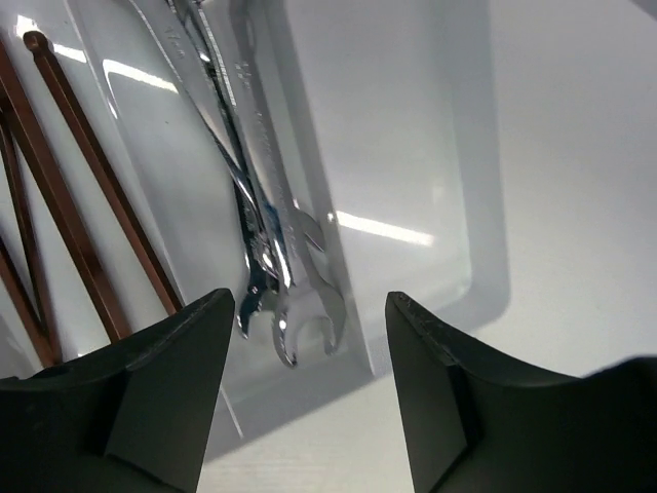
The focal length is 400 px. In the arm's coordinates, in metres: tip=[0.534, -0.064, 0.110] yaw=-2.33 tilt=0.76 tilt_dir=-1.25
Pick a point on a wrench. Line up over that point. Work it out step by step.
Wrench: at (306, 298)
Going straight down, the gripper lands at: (258, 256)
Offset right in the picture: about 0.027 m
Offset up in the picture: about -0.027 m
Picture right, in the arm's axes = (cos(yaw), sin(yaw)) = (cos(-2.33), sin(-2.33)) = (-0.688, -0.725)
Picture up, in the arm's axes = (-sin(yaw), cos(yaw)) = (0.725, -0.688)
Move = offset right * picture right + offset up * picture up = 0.027 * (-0.688, -0.725) + (-0.027) * (0.725, -0.688) = (-0.038, -0.001) m
Goal = tip + move = (0.534, -0.064) + (-0.038, -0.001) = (0.496, -0.065) m
Length of the move = sqrt((-0.038)^2 + (-0.001)^2) = 0.038 m
Lined up before moving (within 0.02 m)? 0.038 >= 0.02, so no
